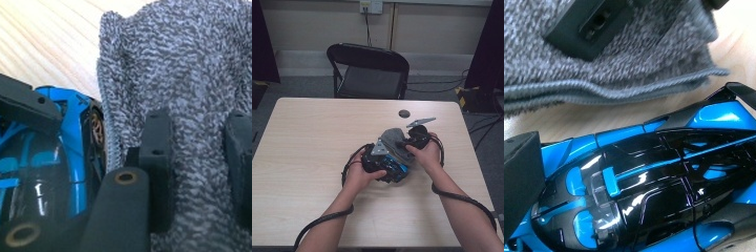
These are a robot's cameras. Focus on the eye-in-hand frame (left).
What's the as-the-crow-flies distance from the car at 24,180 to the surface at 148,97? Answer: 6.8cm.
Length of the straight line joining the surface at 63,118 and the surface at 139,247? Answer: 11.2cm.
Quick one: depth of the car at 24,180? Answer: 12.8cm.
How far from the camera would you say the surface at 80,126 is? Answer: 14.2cm.
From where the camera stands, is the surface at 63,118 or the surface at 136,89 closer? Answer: The surface at 136,89.
